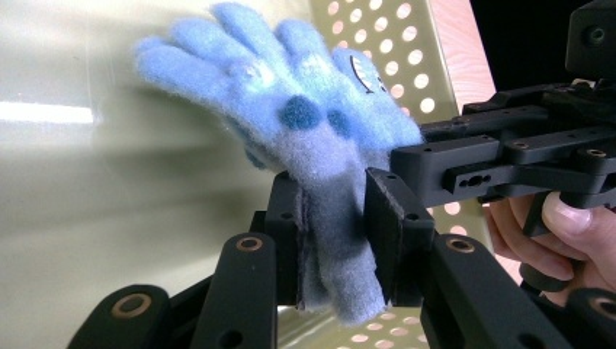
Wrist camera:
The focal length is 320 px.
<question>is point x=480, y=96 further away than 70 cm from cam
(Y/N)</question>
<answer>N</answer>
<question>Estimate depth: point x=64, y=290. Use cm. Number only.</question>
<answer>11.1</answer>
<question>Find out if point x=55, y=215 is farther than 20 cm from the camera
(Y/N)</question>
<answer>N</answer>
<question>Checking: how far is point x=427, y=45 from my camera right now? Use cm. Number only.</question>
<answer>18.4</answer>
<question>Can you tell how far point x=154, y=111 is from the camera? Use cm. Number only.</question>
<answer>14.3</answer>
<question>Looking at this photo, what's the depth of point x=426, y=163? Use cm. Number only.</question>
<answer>11.2</answer>
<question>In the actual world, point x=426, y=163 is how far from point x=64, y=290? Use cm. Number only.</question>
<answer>13.6</answer>
